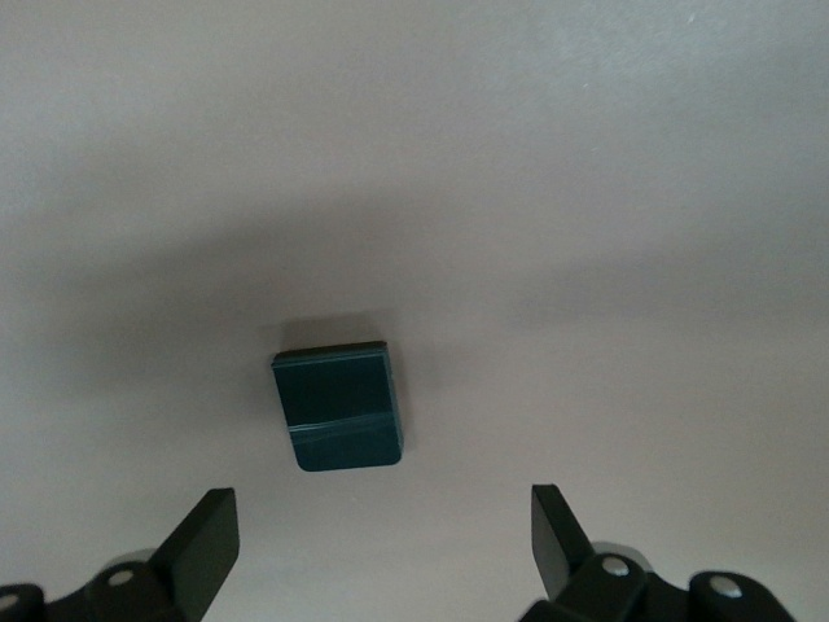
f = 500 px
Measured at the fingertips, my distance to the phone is 6 inches.
